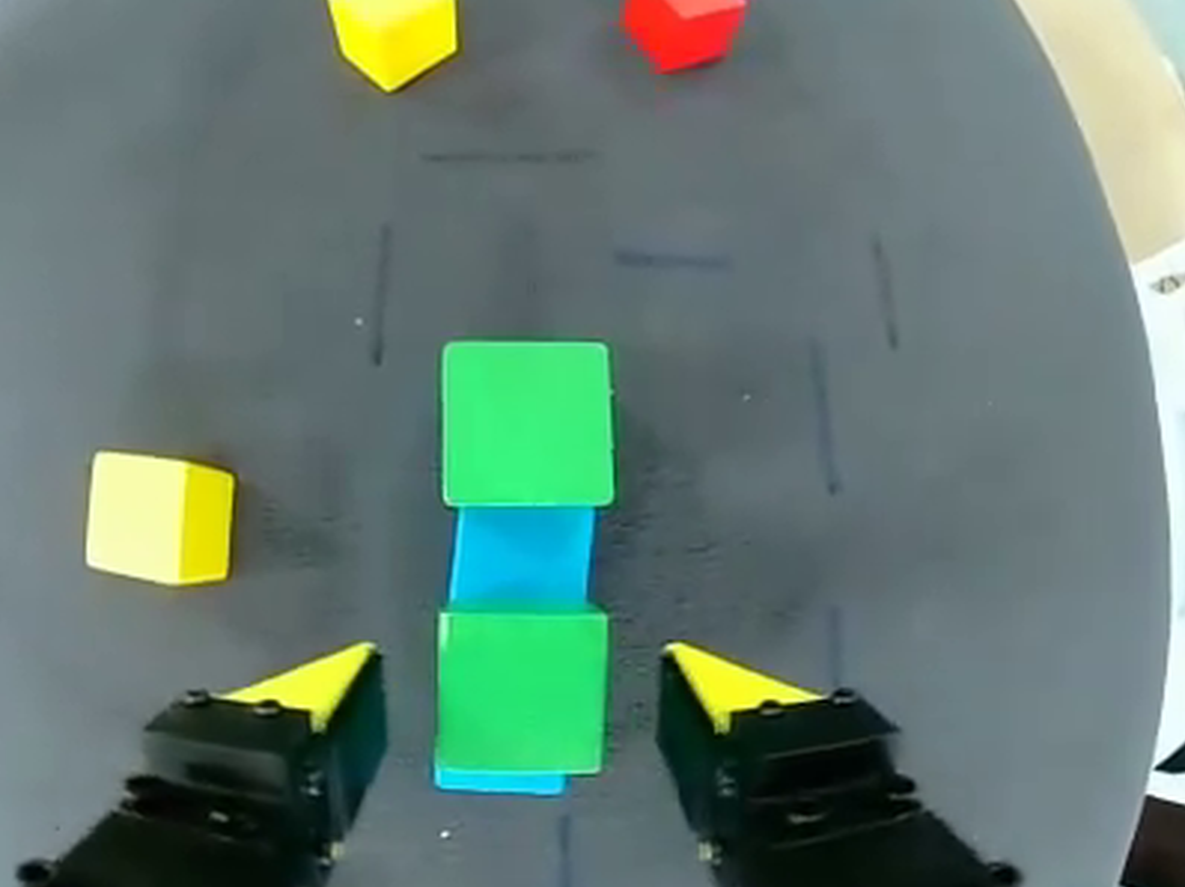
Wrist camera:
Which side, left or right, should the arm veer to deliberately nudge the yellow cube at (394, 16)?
left
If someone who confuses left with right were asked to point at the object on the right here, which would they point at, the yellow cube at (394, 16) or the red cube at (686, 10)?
the yellow cube
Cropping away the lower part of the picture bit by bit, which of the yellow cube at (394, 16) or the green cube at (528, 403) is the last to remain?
the yellow cube
